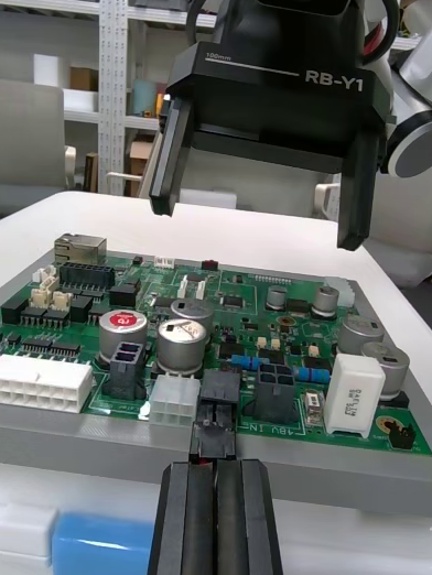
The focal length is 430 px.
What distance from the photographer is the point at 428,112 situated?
0.444m

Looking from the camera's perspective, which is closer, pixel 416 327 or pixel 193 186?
pixel 416 327

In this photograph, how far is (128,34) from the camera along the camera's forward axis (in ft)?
8.365

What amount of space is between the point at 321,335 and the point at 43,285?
0.134m

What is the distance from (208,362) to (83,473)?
60 millimetres

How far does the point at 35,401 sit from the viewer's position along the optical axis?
13.7cm

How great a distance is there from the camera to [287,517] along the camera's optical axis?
0.495ft

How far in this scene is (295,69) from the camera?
0.687ft

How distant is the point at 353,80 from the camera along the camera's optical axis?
0.209 m

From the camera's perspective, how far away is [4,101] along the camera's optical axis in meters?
2.157

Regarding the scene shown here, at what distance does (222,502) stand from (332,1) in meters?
0.202

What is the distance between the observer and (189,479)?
95 millimetres

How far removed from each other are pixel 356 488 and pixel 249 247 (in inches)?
27.75

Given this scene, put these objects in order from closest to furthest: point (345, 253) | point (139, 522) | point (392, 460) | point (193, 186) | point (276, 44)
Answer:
1. point (392, 460)
2. point (139, 522)
3. point (276, 44)
4. point (345, 253)
5. point (193, 186)

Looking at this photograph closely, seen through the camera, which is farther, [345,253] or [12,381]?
[345,253]

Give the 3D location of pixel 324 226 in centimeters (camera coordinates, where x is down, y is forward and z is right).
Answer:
(-14.9, 104.1, 26.3)

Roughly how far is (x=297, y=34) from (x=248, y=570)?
227 mm

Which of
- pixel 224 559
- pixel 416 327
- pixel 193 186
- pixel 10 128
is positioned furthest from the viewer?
pixel 193 186

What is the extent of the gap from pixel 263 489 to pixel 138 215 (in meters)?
0.889

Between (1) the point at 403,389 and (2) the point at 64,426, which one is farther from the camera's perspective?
(1) the point at 403,389

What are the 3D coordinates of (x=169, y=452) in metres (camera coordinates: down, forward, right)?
(0.048, 0.128, -0.014)

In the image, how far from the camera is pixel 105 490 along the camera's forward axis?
0.499 feet

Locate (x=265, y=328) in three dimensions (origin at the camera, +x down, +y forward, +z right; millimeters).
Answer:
(19, 201, 23)
